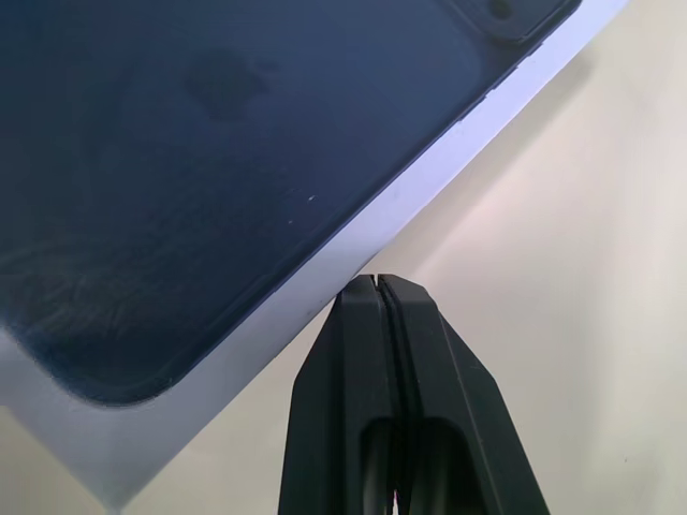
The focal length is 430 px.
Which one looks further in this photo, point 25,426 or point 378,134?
point 378,134

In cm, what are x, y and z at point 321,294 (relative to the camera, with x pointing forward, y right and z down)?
(8.9, -0.3, 0.8)

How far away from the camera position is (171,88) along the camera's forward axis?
3.69 inches

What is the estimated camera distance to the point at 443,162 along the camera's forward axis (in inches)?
4.01

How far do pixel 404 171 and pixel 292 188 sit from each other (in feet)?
0.086

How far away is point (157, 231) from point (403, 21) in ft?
0.270

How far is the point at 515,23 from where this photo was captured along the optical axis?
0.119m

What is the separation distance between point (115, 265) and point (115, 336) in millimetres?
14

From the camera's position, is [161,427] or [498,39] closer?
[161,427]

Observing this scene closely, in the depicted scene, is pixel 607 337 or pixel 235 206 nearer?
pixel 235 206

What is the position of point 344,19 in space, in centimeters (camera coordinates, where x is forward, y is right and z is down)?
(10.7, 0.2, -6.0)

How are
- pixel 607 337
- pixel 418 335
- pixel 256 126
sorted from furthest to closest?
pixel 607 337
pixel 256 126
pixel 418 335

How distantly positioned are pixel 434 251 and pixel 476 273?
0.67 inches

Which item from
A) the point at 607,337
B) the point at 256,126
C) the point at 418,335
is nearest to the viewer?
the point at 418,335

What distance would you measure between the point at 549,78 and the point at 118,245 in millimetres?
119

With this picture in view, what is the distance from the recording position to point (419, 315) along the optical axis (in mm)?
74

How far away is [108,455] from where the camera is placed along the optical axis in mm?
75

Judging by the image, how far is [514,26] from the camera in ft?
0.390

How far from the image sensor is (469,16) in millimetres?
118

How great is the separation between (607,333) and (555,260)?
32mm

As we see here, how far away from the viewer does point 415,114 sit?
107mm

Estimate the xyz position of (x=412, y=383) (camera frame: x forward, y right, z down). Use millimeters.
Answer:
(63, 11, 19)

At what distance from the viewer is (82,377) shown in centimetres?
7.8
